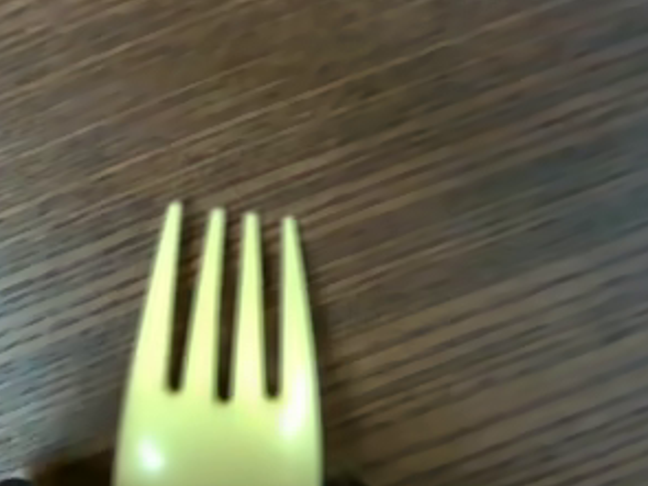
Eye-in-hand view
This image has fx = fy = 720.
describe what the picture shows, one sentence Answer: A blurry close-up of the top of a pale yellow four-tined fork over a dark brown wood-grain surface.
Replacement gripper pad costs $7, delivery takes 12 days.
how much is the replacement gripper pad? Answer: The replacement gripper pad costs $7.
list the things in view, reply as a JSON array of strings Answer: ["yellow fork", "dark brown wood-grain surface"]
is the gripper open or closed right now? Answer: Can't tell from this view
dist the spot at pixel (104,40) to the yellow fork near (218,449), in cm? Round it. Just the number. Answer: 6
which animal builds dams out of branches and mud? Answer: Beavers build dams out of branches and mud.
